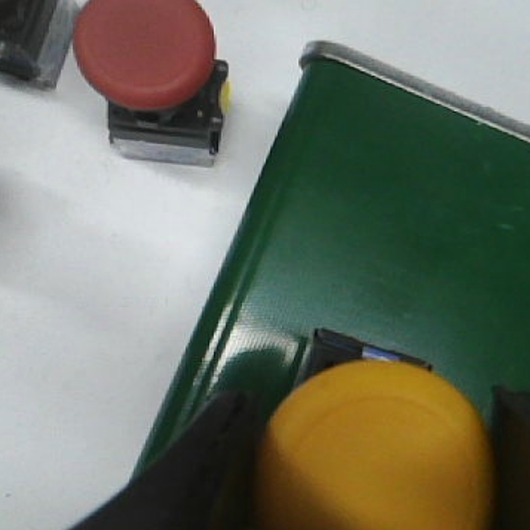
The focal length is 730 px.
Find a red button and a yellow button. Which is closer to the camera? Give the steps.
Red button: at (144, 43), depth ≈ 20.1 cm
Yellow button: at (376, 466), depth ≈ 11.0 cm
Comparison: 11.0 < 20.1
Answer: yellow button
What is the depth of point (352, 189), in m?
0.210
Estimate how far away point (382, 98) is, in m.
0.214
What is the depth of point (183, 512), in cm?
8.2
